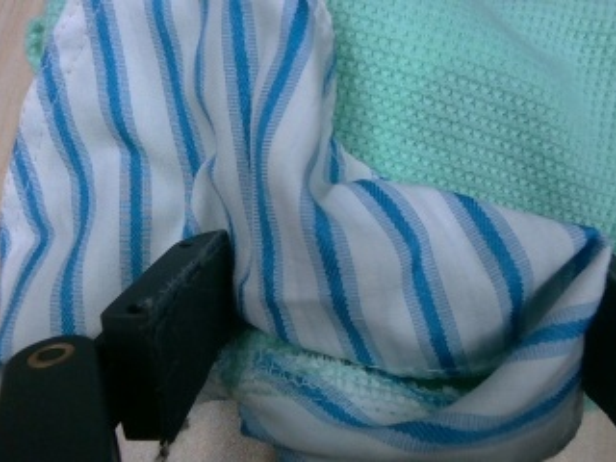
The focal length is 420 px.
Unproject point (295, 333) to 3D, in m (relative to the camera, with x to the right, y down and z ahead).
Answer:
(-0.002, 0.019, 0.079)

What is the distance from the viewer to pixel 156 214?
0.301ft

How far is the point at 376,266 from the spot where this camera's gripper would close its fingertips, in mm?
41

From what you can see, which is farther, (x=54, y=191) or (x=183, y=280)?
(x=54, y=191)

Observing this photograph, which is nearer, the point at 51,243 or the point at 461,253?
the point at 461,253

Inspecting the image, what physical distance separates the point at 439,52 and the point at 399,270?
46 mm

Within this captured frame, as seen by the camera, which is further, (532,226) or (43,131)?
(43,131)

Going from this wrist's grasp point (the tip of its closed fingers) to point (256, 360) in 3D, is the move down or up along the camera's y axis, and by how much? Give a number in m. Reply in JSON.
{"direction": "down", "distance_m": 0.018}

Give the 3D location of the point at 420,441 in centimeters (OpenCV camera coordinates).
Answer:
(2.0, 3.7, 7.1)

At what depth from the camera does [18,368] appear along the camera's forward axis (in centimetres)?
6.0

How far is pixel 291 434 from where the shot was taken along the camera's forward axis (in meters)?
0.08

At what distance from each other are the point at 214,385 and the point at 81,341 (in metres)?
0.03

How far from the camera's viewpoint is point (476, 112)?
83 mm

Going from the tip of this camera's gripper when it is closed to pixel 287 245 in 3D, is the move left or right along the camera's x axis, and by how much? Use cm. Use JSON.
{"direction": "left", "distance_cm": 2.3}

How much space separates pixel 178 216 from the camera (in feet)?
0.30

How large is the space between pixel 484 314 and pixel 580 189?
0.04 metres

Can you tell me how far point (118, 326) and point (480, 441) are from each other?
6.2cm

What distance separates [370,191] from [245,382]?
43mm

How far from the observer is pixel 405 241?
0.237 feet

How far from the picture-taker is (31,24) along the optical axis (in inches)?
5.04

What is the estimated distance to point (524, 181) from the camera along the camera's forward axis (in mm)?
83

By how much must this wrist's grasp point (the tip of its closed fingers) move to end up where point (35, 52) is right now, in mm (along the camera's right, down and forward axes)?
(-95, -57, 11)

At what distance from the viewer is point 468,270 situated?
0.235ft

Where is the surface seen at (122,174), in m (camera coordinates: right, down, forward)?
(-0.039, -0.012, 0.093)

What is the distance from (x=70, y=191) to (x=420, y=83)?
7.7cm
